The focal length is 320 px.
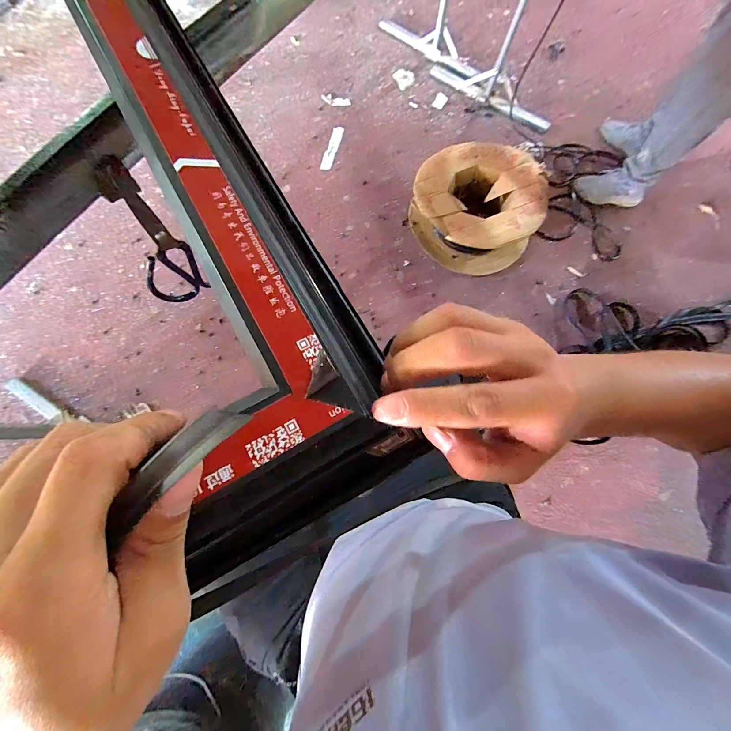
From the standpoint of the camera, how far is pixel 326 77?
1518 mm

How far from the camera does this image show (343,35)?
62.37 inches

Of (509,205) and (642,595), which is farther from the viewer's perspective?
(509,205)

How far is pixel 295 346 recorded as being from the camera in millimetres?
157

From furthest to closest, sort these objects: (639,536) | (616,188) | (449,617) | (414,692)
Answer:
(616,188) > (639,536) > (449,617) > (414,692)

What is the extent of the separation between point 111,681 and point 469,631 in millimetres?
190

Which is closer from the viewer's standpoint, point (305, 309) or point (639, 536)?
point (305, 309)

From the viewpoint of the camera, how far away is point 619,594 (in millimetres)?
190

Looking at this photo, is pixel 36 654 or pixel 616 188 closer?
pixel 36 654

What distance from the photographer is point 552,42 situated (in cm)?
163.7

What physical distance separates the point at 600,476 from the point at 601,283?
0.758 m

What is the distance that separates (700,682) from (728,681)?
10 mm

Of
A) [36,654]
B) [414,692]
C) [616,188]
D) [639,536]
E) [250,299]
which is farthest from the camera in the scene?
[616,188]

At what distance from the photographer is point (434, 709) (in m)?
0.172

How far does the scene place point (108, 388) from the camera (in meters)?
1.121

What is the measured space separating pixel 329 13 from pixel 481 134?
1.052 meters

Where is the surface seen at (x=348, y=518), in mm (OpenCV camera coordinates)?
(-28, 250, 523)

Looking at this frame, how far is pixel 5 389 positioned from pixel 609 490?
2.125m

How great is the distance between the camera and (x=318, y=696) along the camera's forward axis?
0.224 metres

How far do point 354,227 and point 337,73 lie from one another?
853 mm

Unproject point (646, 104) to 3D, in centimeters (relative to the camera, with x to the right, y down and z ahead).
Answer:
(136.1, -126.3, 154.6)

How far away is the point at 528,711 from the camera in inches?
6.02

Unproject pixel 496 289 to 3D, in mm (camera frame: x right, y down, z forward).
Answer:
(542, -314, 1321)
